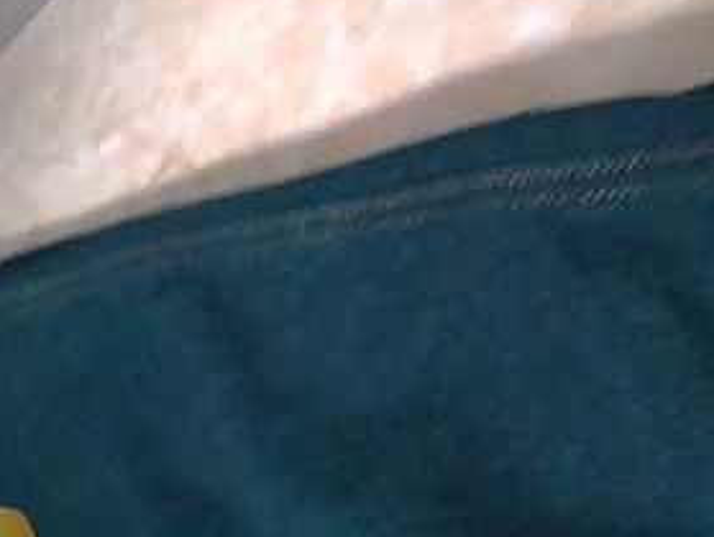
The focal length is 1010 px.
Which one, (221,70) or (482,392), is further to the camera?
(221,70)

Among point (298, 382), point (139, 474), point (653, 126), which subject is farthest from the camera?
point (139, 474)

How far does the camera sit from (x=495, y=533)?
0.803 feet

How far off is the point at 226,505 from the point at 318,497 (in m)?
0.04

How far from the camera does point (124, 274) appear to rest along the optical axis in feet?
1.25

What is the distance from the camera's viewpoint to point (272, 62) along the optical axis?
347 millimetres

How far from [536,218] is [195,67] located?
17.8cm

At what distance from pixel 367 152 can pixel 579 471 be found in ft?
0.41

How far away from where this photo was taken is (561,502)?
0.23 metres

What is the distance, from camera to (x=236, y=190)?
1.176ft

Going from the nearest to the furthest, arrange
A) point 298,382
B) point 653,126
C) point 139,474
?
point 653,126 → point 298,382 → point 139,474

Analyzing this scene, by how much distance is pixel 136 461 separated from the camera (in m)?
0.37

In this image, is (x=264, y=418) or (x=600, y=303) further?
(x=264, y=418)

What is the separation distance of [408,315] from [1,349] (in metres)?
0.21

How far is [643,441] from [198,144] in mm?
214

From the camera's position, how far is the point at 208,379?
34.7cm

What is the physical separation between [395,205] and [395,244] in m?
0.01

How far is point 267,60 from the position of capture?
34.9cm

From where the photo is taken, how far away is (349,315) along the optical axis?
301mm

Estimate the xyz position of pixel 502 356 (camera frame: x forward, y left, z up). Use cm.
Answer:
(25.5, -3.7, -2.2)

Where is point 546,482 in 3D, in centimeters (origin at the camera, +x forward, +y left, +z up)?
(23.6, -4.4, -5.0)

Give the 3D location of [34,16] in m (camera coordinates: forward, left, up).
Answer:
(0.471, 0.143, 0.114)
